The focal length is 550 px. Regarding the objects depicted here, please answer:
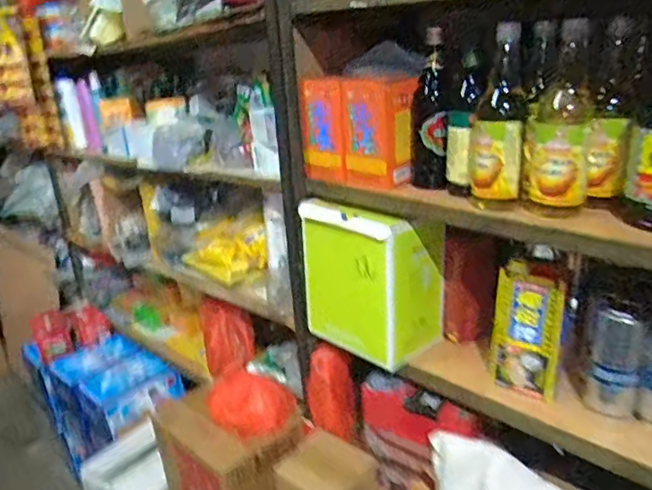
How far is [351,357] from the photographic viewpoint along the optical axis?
3.444ft

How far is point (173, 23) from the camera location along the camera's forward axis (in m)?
1.258

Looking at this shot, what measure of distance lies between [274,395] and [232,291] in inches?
11.13

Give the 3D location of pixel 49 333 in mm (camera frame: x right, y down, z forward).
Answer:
(-926, 297, 1827)

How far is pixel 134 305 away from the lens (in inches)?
80.18

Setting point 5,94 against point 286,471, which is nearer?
point 286,471

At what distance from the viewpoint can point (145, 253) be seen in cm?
161.7

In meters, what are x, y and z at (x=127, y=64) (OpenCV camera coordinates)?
(-0.636, -0.576, 1.750)

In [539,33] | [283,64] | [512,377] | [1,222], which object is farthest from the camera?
[1,222]

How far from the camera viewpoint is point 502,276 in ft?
2.832

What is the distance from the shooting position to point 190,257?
145.2cm

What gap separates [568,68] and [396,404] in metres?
0.615

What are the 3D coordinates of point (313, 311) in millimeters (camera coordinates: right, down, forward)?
(-25, 130, 1072)

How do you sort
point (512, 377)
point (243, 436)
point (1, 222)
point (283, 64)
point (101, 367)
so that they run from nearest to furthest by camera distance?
point (512, 377) < point (283, 64) < point (243, 436) < point (101, 367) < point (1, 222)

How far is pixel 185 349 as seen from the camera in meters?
1.717

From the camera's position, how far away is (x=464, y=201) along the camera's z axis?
0.816 meters

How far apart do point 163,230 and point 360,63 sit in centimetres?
78.1

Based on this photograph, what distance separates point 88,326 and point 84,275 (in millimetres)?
271

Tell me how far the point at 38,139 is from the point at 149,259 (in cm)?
67.2

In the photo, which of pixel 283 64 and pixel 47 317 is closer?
pixel 283 64

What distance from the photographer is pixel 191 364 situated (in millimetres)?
1635

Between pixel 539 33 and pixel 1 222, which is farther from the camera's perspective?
pixel 1 222

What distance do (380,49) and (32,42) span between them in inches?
49.05
